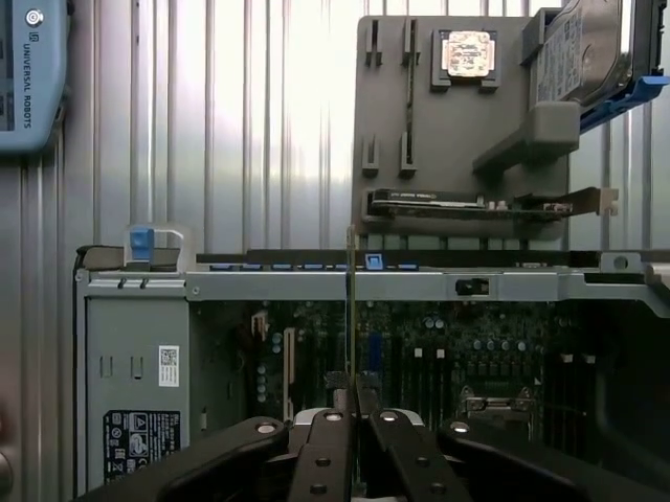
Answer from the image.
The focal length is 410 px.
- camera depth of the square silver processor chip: 15.3 inches
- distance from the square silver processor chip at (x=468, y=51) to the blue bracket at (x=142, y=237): 13.2 inches
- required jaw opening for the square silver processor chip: 2.0 inches
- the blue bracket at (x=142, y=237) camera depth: 10.2 inches
